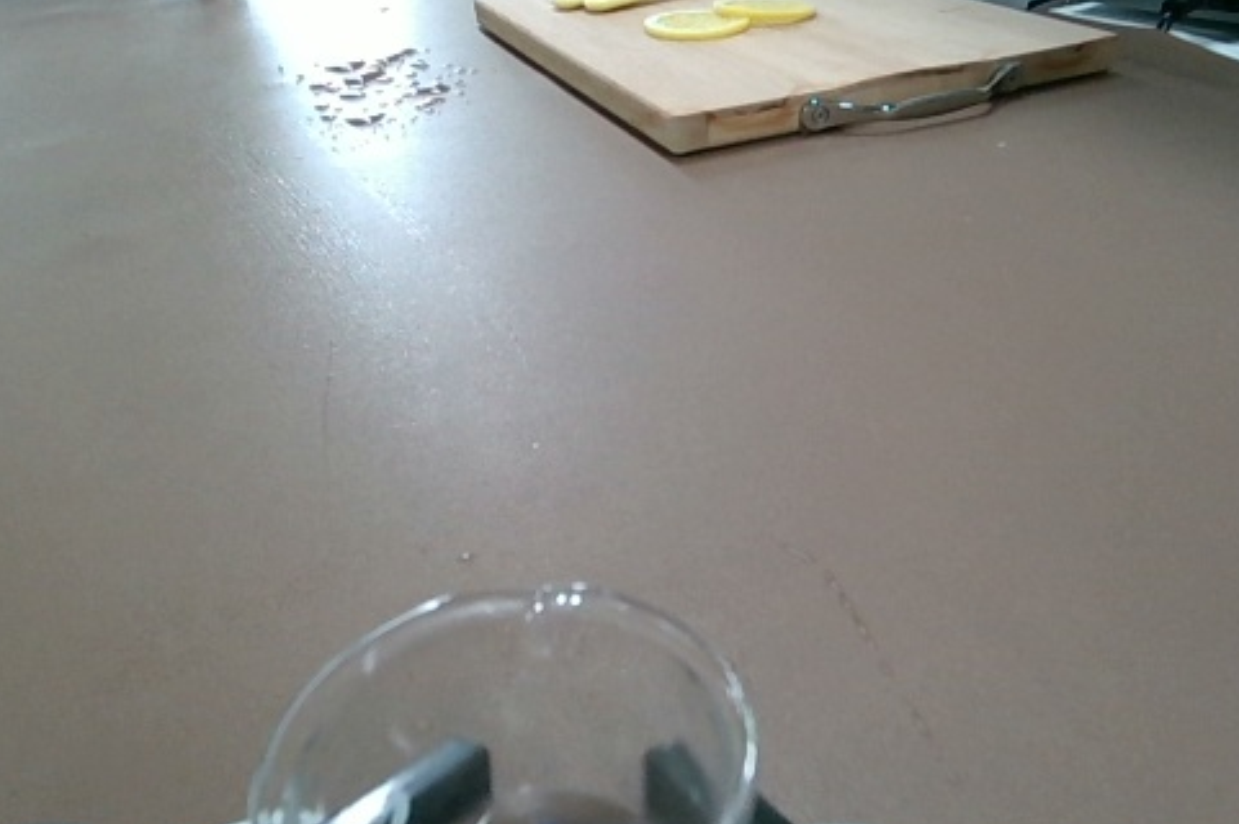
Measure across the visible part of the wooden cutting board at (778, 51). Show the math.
True size ~ 26.4 cm
Edge pixels: (557, 76), (1063, 21)
Apparent size = sqrt((1063 - 557)**2 + (76 - 21)**2) = 509 px
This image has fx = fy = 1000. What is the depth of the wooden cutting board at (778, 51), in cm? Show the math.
Depth = focal length * true size / apparent size = 1000 * 26.4 / 509 = 51.9 cm
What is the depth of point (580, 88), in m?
0.51
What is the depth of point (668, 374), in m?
0.28
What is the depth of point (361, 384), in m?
0.28
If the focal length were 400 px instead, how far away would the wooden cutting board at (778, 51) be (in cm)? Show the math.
Depth = focal length * true size / apparent size = 400 * 26.4 / 509 = 20.7 cm
